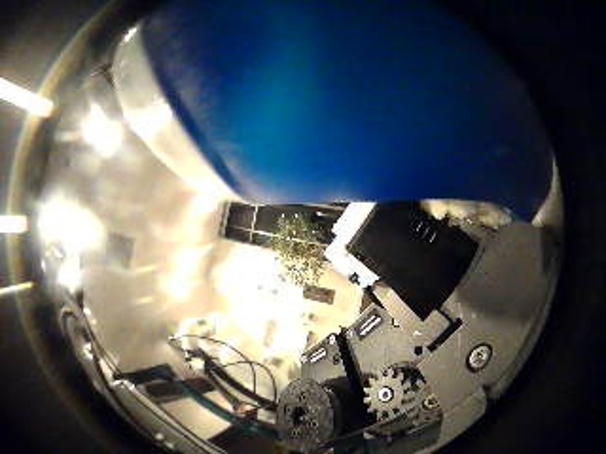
How far off is the surface at 347,318 from whoever took this picture?
[a] 0.70 metres
[b] 2.34 metres
[c] 1.28 metres
Answer: [b]
How far does the camera sit from the surface at 319,307?
[a] 2.46 metres
[b] 4.99 metres
Answer: [a]
Of the two, the surface at 267,227 and the surface at 245,267, which is closest to the camera?
[a] the surface at 245,267
[b] the surface at 267,227
Answer: [a]
Could you estimate how far the surface at 222,309 is from the camera?
[a] 4.40 metres
[b] 0.88 metres
[c] 2.57 metres
[d] 1.50 metres
Answer: [c]
Distance of the surface at 254,318 from the lens?
[a] 1.21 metres
[b] 2.47 metres
Answer: [b]
Is the surface at 281,350 less than 1.1 metres out from the lens?
[a] No
[b] Yes
Answer: [a]
The surface at 347,318 from the surface at 254,318, distance?
[a] 3.65 metres
[b] 7.33 metres
[c] 1.81 metres
[d] 14.75 metres
Answer: [c]
